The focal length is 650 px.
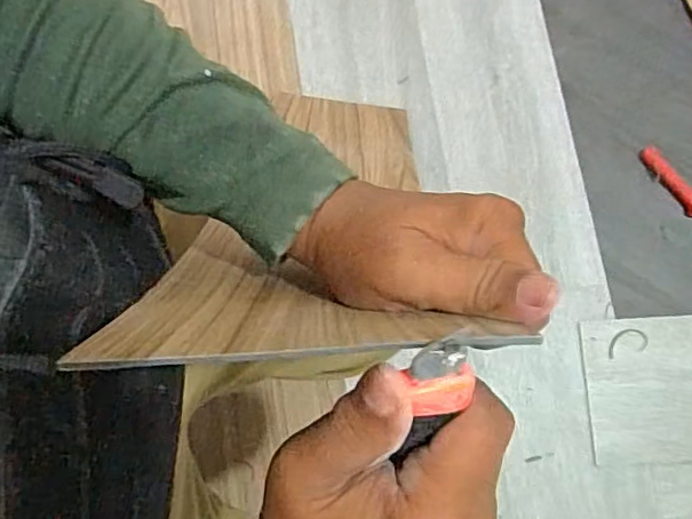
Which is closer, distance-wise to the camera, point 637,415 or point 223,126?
point 223,126

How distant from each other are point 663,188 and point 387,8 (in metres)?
0.38

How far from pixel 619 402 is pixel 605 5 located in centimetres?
46.8

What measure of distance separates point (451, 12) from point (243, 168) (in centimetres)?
58.3

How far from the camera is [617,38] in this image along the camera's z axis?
0.76m

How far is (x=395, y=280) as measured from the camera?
0.24 meters

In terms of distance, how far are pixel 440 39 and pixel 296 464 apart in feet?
2.13

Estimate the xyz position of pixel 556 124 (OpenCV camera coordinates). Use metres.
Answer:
(0.241, -0.155, 0.734)

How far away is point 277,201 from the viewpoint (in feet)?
0.90

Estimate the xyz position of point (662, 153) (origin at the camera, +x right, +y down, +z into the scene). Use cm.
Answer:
(35.8, -11.9, 71.8)

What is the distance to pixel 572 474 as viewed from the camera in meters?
0.66

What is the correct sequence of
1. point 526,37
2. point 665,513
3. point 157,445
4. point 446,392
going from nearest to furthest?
point 446,392 → point 157,445 → point 665,513 → point 526,37

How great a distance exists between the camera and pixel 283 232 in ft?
0.91

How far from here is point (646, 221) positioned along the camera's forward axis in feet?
2.34

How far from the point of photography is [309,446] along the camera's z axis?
22.5 centimetres

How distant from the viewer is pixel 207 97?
28.4 centimetres

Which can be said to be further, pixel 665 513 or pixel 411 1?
pixel 411 1

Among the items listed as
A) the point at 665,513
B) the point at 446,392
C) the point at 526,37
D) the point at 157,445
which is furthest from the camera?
the point at 526,37

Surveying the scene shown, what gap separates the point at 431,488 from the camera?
0.729ft

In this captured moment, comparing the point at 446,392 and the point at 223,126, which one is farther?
the point at 223,126

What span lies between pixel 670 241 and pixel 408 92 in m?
0.34

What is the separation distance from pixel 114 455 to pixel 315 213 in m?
0.13

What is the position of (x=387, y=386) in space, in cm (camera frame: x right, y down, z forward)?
(1.3, 4.1, 20.6)
